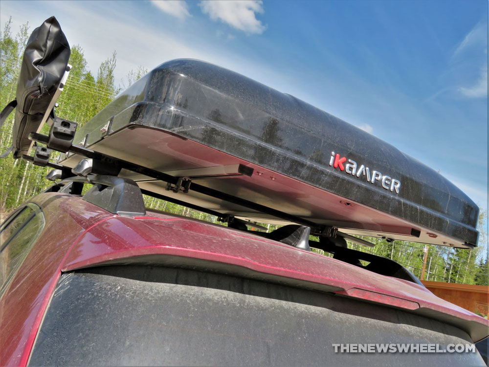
<question>Is the breadth of the metal clamp near (61, 134) smaller than 0.062 m? Return a boolean.</question>
<answer>false</answer>
<question>Estimate how far from the lens the black roof rack crossbar near (175, 181) is.</question>
<answer>2.65 m or so.</answer>
<question>Straight-line distance, the car roof rail near (105, 193) to the black rubber cover bag near (38, 80)?</question>
<answer>Somewhere around 0.41 m.</answer>
